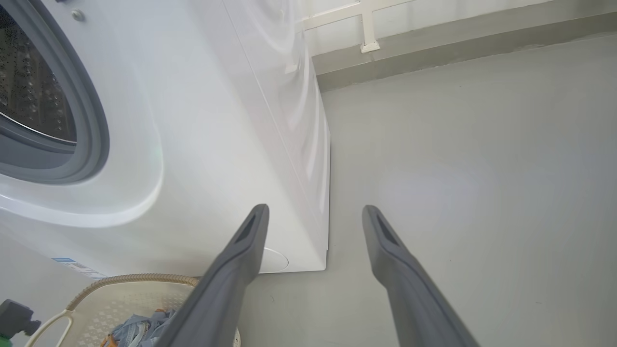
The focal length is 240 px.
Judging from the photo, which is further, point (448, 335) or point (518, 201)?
point (518, 201)

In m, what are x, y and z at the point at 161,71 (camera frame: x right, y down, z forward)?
(-0.113, -0.094, 0.180)

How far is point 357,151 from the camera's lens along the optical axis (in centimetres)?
66.2

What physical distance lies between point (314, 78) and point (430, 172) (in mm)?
349

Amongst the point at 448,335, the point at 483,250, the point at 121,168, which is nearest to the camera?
the point at 448,335

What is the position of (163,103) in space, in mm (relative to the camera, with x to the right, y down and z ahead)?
(-122, -76, 200)

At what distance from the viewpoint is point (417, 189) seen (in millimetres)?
517

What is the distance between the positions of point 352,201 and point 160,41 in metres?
0.451

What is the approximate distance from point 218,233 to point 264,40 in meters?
0.260

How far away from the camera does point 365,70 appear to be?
89.8cm

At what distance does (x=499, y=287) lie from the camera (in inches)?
13.73

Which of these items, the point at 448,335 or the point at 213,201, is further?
the point at 213,201

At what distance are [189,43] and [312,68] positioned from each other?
0.439 metres

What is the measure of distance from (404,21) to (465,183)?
85.8 cm

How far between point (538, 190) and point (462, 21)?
0.841 meters

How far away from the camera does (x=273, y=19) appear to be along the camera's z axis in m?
0.295

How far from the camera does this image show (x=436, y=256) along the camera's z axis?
16.07 inches

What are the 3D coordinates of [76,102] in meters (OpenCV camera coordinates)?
(-0.224, -0.087, 0.222)

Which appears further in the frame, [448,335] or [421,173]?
[421,173]

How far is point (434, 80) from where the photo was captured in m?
0.798

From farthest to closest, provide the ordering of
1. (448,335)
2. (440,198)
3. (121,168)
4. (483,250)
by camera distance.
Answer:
(440,198) > (483,250) > (121,168) > (448,335)

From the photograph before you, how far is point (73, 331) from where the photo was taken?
0.370 meters

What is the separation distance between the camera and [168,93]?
193 mm
